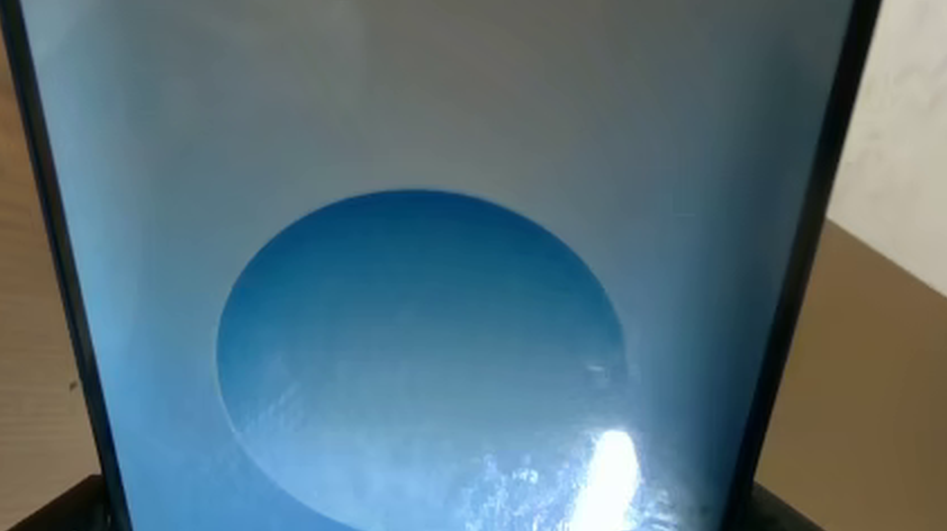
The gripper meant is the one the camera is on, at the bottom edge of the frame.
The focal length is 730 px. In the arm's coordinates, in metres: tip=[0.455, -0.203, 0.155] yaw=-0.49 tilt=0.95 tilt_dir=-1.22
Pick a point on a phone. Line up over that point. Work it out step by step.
Phone: pixel (437, 95)
Spot straight below the gripper: (423, 520)
Offset right in the picture ≈ 0.020 m
Offset up in the picture ≈ 0.049 m
Picture right, in the arm's axes = (cos(yaw), sin(yaw)) = (cos(-0.49), sin(-0.49)) = (0.882, -0.471)
Picture up, in the arm's axes = (-sin(yaw), cos(yaw)) = (0.471, 0.882)
Move = offset right · picture right + offset up · picture up = 0.020 · (0.882, -0.471) + 0.049 · (0.471, 0.882) = (0.041, 0.034) m
Target = tip + move = (0.455, -0.203) + (0.041, 0.034) = (0.496, -0.169) m
Length of the move = √(0.041² + 0.034²) = 0.053 m
Already lined up (within 0.02 m)? 0.053 ≥ 0.02, so no
